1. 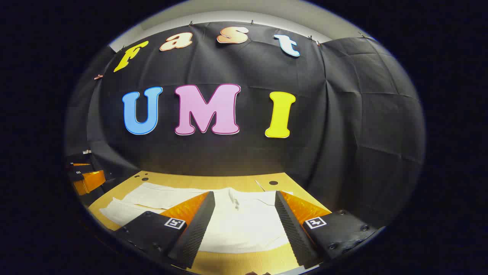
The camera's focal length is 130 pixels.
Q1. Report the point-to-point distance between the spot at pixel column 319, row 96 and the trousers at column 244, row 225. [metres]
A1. 0.951 meters

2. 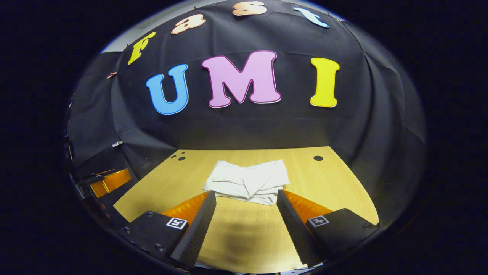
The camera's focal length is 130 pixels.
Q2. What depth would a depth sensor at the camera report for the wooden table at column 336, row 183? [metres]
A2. 0.378 meters

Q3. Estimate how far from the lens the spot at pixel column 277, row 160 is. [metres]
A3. 0.541 meters

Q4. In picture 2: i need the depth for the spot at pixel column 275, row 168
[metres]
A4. 0.508 meters

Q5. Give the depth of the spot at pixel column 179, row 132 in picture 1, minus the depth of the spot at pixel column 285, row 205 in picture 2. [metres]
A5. 0.512 meters

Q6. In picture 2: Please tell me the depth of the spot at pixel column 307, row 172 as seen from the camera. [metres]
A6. 0.499 meters

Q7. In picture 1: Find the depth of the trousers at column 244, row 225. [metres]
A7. 0.326 meters

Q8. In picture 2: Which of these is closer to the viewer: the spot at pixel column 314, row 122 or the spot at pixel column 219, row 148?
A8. the spot at pixel column 314, row 122

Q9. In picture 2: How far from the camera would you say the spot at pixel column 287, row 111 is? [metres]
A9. 0.592 meters

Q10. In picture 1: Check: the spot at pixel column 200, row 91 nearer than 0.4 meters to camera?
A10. no

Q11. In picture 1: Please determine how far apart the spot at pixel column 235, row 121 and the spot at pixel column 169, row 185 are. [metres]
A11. 0.580 meters

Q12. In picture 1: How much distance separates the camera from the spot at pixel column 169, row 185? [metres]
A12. 0.575 meters

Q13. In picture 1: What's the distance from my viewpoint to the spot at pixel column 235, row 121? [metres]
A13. 0.654 meters

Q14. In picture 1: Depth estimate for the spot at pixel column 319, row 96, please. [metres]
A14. 0.701 meters

